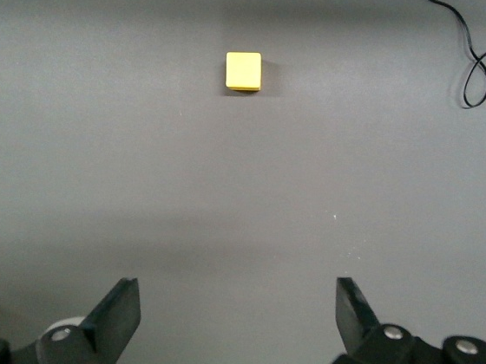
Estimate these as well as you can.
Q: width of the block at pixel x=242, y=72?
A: around 5.3 centimeters
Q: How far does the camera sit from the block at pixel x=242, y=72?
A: around 49.1 centimeters
